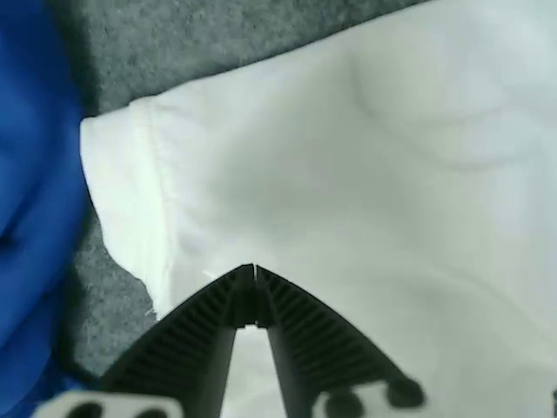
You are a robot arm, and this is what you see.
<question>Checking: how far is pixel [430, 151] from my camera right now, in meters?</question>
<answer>0.16 meters</answer>
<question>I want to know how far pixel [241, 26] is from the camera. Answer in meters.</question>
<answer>0.17 meters</answer>
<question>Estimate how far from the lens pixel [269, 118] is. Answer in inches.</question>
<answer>7 inches</answer>
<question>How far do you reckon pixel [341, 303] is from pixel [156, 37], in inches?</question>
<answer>6 inches</answer>
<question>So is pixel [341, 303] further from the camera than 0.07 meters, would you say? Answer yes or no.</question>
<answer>yes</answer>
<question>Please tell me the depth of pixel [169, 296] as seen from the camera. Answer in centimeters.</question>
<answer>18 centimeters</answer>
